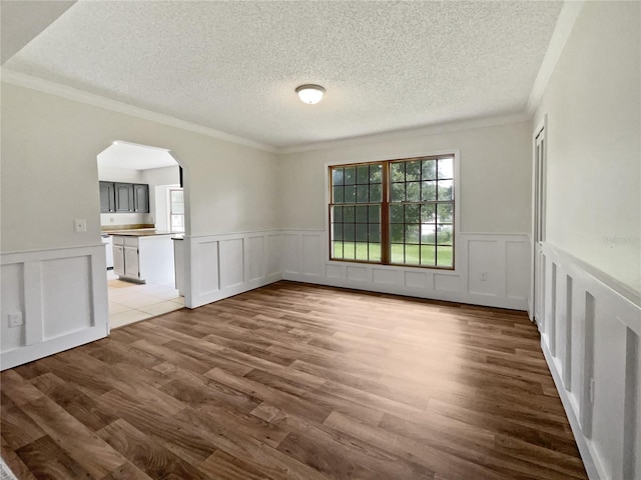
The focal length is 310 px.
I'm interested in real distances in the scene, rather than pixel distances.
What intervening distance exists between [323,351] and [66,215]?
2734 mm

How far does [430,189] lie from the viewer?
4.47 metres

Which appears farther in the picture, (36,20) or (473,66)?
(473,66)

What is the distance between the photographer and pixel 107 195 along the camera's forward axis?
275 inches

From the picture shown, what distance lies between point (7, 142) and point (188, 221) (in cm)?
186

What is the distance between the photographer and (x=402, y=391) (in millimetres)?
2174

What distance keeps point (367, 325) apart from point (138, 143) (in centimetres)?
329

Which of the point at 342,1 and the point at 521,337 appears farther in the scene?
the point at 521,337

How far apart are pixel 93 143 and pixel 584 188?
4021 millimetres

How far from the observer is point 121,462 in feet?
5.15

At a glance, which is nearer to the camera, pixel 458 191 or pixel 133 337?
pixel 133 337

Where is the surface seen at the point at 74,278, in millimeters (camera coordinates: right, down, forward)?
(-2390, 375, 2990)

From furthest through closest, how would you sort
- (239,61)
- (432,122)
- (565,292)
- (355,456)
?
(432,122)
(239,61)
(565,292)
(355,456)

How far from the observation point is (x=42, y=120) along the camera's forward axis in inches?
108

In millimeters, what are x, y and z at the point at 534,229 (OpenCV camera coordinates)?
(2347, -115, 3377)

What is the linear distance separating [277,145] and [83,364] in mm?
4133

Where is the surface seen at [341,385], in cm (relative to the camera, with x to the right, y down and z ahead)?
(15, 107, 226)

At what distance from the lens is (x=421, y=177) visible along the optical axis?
454 centimetres

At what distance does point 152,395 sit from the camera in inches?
84.5

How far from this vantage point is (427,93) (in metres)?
3.09

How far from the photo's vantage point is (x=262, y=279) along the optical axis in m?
5.42

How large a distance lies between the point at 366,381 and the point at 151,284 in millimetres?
4811

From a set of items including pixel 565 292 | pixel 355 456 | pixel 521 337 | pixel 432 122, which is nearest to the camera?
pixel 355 456
